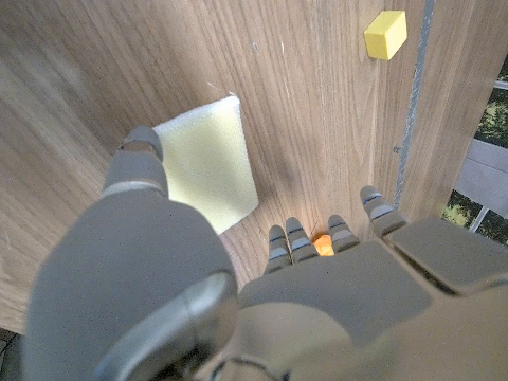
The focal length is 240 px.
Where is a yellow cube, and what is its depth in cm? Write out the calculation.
Pixel: (385, 34)
Opposite edges: (364, 35), (406, 35)
Size in pixels = 406 − 364 = 42 px
True size ≈ 3.8 cm
Depth = focal length × true size ÷ size in pixels = 240 × 3.8 ÷ 42 = 21.7 cm
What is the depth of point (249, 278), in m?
0.309
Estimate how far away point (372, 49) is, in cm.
23.0
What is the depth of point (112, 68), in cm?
13.7
